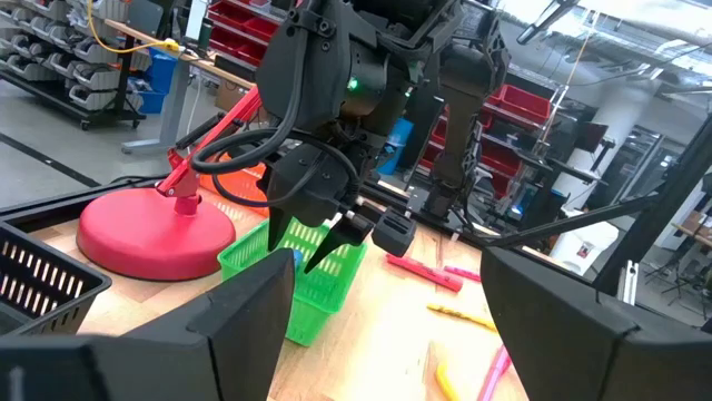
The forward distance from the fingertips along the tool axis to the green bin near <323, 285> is 268 millimeters.
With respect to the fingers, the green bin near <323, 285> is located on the left.
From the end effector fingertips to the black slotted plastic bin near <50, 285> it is 268 millimeters.
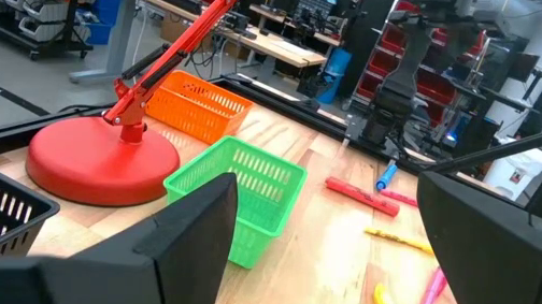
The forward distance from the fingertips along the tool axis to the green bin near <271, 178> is 296 millimeters.
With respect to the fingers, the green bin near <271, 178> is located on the left.
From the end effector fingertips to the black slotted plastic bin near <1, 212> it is 268 millimeters.
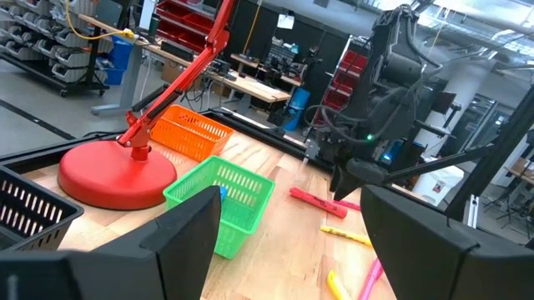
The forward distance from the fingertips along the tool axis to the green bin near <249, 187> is 297 millimeters.
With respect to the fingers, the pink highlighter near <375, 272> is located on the right.
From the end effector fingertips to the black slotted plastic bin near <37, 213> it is 268 millimeters.
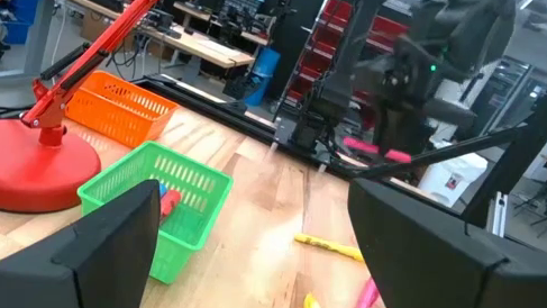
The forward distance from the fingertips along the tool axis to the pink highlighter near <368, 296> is 226 millimeters.
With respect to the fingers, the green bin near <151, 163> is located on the left.
